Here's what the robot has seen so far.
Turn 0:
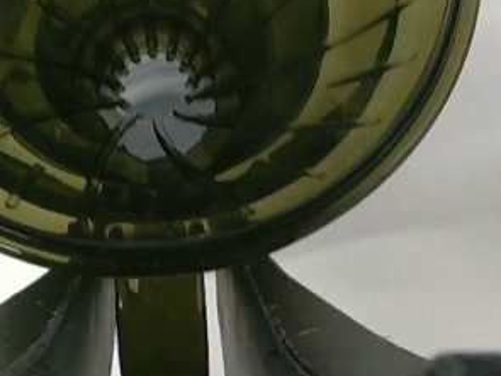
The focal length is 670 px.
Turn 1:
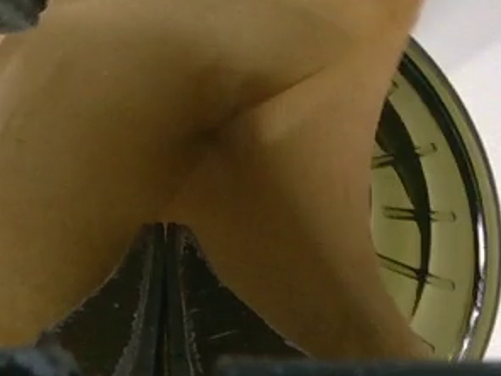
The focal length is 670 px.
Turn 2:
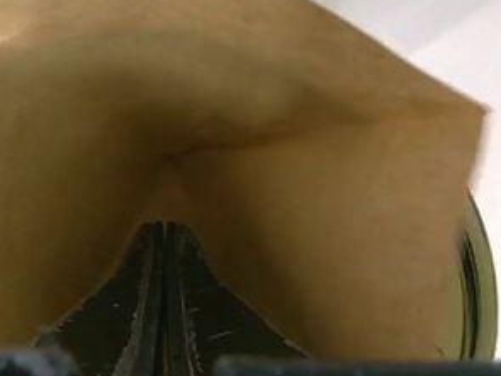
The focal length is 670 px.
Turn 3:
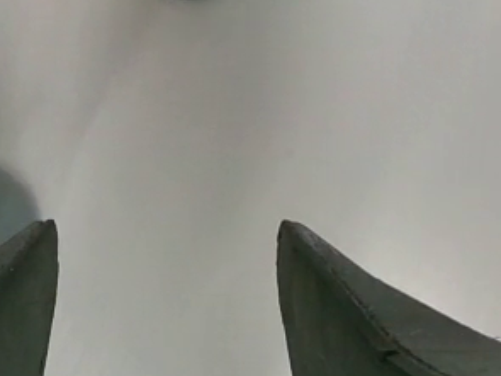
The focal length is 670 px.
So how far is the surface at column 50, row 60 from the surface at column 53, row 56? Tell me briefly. 0.3cm or so.
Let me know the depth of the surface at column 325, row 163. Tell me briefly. Around 38.2cm.
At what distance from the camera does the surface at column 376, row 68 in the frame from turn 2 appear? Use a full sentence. The camera is 10.6cm from the surface at column 376, row 68 in the frame from turn 2.
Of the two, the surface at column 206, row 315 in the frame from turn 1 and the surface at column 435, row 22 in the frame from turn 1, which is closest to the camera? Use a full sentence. The surface at column 206, row 315 in the frame from turn 1 is closer.
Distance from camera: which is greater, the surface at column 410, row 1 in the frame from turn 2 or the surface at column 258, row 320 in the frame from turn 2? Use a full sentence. My answer is the surface at column 410, row 1 in the frame from turn 2.
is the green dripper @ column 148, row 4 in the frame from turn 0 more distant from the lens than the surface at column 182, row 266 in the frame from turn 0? Yes.
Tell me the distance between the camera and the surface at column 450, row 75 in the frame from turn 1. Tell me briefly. Roughly 30.0cm from the viewpoint.
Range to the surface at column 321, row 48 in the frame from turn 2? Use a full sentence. The camera is 10.7cm from the surface at column 321, row 48 in the frame from turn 2.
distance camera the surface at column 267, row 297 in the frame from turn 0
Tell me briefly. About 10.0cm from the camera.
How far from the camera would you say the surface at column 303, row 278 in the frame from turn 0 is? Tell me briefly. Close to 29.8cm.
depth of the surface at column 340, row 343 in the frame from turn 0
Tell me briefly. Around 8.4cm.
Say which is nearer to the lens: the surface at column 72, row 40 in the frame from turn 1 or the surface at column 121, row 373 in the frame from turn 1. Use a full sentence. The surface at column 121, row 373 in the frame from turn 1 is nearer the lens.
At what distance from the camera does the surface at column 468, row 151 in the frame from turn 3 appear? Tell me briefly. 37.8cm, roughly.
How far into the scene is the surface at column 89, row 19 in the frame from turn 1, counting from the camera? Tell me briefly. It's 10.6cm away.
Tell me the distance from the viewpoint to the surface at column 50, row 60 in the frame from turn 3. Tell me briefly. About 39.0cm.
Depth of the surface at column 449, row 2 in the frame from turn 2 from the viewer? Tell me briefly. Its depth is about 28.7cm.
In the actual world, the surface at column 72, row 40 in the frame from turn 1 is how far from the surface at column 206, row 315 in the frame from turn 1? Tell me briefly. I get 5.2cm.
